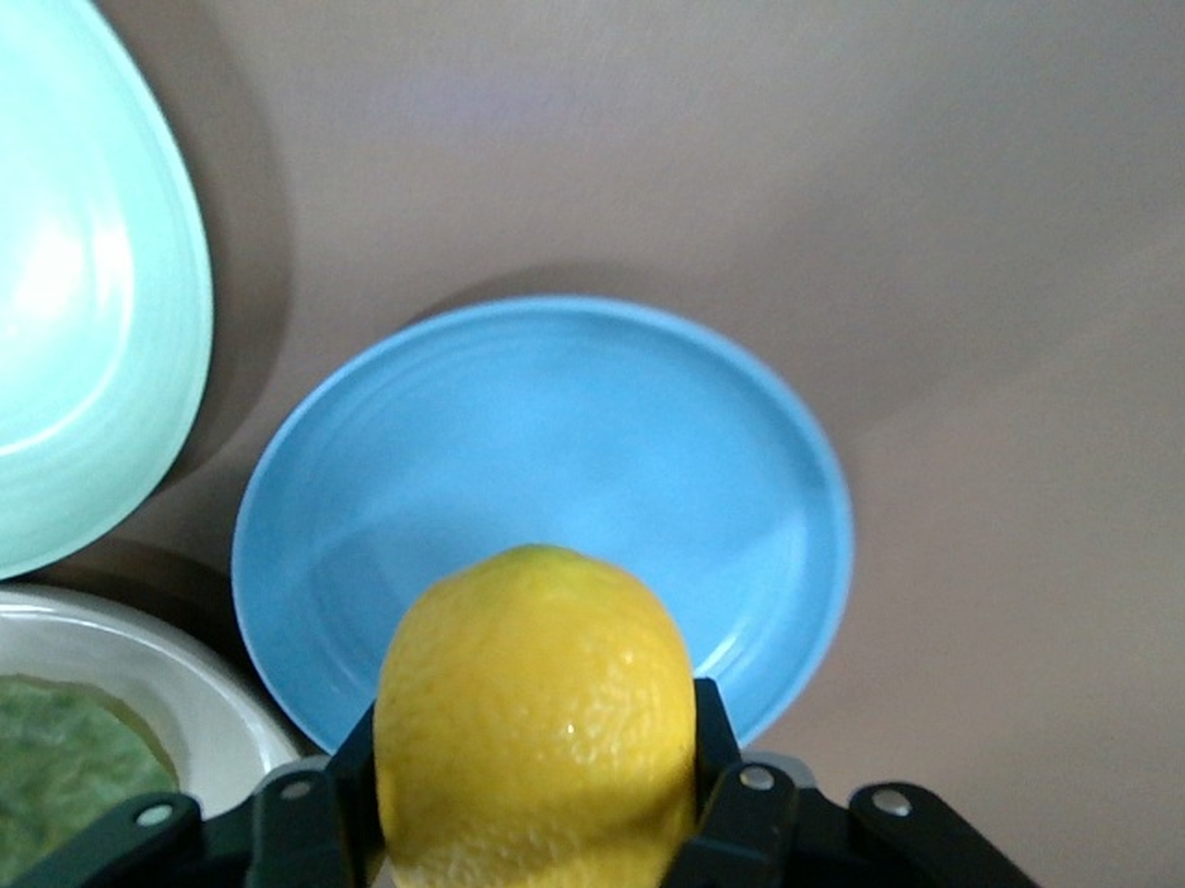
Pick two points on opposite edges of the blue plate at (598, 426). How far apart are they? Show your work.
Real size ≈ 19.3 cm
Opposite edges: (238, 525), (849, 517)
Size in pixels = √((849 - 238)² + (525 - 517)²) = 611 px
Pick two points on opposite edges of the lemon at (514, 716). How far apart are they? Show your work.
Real size ≈ 5.6 cm
Opposite edges: (374, 716), (695, 716)
Size in pixels = 695 - 374 = 321 px
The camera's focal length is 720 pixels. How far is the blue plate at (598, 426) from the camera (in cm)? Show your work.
Distance from the camera = focal length × real size / size in pixels = 720 × 19.3 / 611 = 22.7 cm
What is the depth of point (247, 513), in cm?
21.6
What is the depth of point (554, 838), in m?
0.109
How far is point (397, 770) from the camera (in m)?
0.116
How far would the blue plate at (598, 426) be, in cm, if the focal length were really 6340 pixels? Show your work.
Distance from the camera = focal length × real size / size in pixels = 6340 × 19.3 / 611 = 200.3 cm
